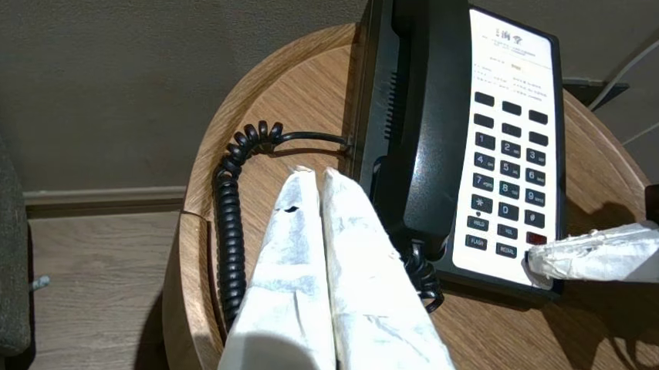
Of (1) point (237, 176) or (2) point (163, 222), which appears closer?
(1) point (237, 176)

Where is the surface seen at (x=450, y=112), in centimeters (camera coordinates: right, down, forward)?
(7.1, -4.3, 31.4)

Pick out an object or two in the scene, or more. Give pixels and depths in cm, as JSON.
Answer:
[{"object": "handset", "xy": [428, 104], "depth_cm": 31.1}]

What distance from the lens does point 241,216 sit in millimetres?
312

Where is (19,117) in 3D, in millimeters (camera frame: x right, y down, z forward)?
(-365, -81, 565)

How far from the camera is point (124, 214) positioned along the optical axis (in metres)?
0.840

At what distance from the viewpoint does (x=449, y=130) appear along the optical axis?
0.310 meters

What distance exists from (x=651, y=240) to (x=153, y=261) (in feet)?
2.363

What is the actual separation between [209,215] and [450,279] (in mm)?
157

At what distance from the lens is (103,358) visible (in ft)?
2.459

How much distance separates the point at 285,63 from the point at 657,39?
2.023 ft

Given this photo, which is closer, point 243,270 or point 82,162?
point 243,270

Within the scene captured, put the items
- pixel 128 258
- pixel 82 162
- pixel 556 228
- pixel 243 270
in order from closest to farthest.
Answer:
pixel 243 270 < pixel 556 228 < pixel 82 162 < pixel 128 258

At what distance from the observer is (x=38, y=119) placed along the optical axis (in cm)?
57.6

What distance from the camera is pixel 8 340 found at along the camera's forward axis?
1.805 ft

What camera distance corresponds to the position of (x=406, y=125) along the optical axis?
311mm

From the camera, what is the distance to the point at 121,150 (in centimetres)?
68.9

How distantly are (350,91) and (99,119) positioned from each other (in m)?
0.375
